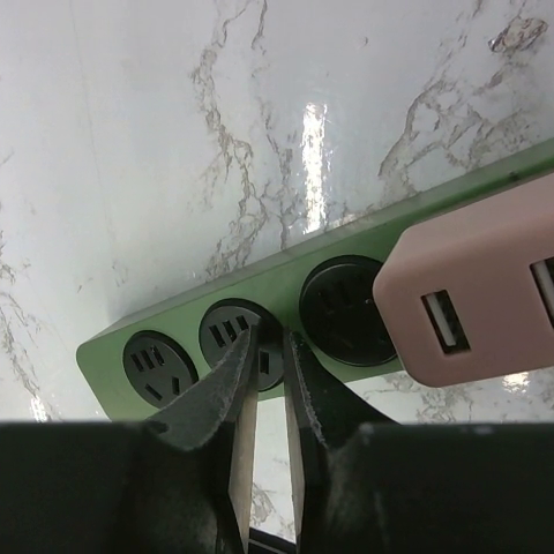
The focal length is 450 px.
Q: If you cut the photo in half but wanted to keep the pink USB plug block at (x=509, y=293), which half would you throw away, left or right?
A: left
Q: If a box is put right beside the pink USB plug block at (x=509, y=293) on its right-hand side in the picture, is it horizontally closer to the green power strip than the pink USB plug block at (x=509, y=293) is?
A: no
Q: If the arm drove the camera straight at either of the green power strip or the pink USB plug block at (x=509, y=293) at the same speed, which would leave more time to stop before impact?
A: the green power strip
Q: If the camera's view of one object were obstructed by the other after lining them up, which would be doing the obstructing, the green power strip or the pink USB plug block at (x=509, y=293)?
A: the pink USB plug block
